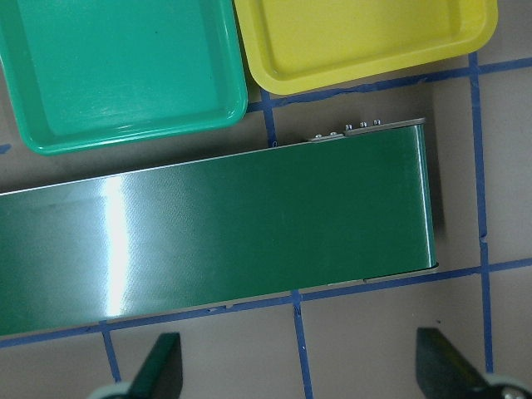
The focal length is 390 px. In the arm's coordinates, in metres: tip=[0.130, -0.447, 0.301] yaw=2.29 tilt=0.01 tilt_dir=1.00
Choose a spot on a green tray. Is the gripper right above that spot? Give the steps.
Green tray: pixel (102, 72)
Spot straight below the gripper: (279, 229)
Gap right in the picture: about -0.192 m
Gap up in the picture: about 0.171 m
Picture right, in the arm's axes = (cos(yaw), sin(yaw)) = (cos(2.29), sin(2.29)) = (-0.659, 0.752)
Picture up, in the arm's axes = (-sin(yaw), cos(yaw)) = (-0.752, -0.659)
Move = gap right * picture right + gap up * picture up = -0.192 * (-0.659, 0.752) + 0.171 * (-0.752, -0.659) = (-0.002, -0.257) m
New position = tip + move = (0.130, -0.447) + (-0.002, -0.257) = (0.128, -0.704) m
Length of the move = sqrt((-0.002)^2 + (-0.257)^2) = 0.257 m
Lined up (within 0.02 m)? 0.257 >= 0.02, so no
